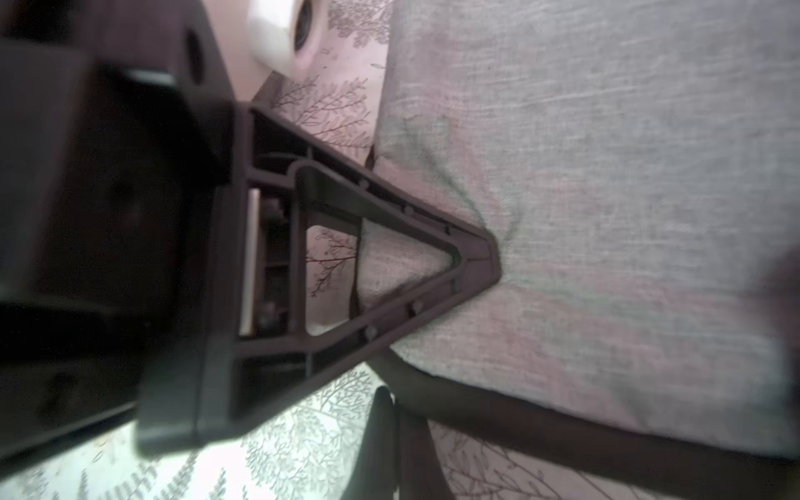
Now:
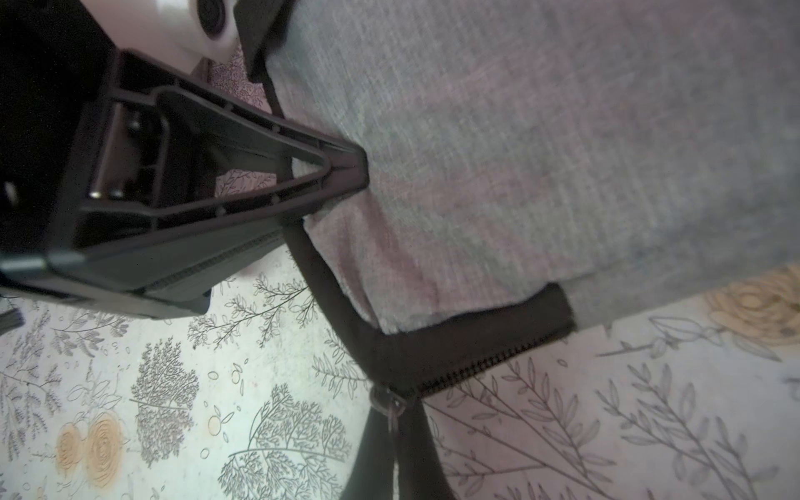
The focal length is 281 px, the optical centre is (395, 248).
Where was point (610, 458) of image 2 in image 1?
out of view
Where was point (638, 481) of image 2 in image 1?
out of view
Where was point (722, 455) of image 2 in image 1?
out of view
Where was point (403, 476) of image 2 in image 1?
on the gripper
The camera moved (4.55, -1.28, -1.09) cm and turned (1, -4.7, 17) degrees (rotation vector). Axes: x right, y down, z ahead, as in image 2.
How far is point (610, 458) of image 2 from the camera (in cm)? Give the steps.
In image 1: out of view, so can't triangulate
Depth ≈ 8.7 cm
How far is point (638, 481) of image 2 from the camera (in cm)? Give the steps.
In image 1: out of view, so can't triangulate
Depth ≈ 8.4 cm
